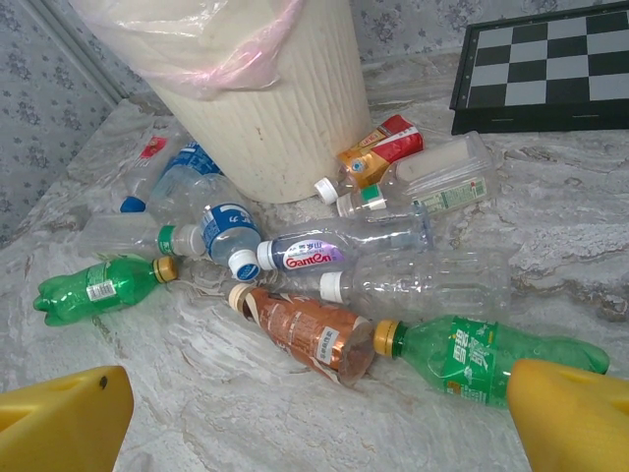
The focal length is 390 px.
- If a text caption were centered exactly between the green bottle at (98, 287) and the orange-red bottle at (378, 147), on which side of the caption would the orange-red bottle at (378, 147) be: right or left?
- right
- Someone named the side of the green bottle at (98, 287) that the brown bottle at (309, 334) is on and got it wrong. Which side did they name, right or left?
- left
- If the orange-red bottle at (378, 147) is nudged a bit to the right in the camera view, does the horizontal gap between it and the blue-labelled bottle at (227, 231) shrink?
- no
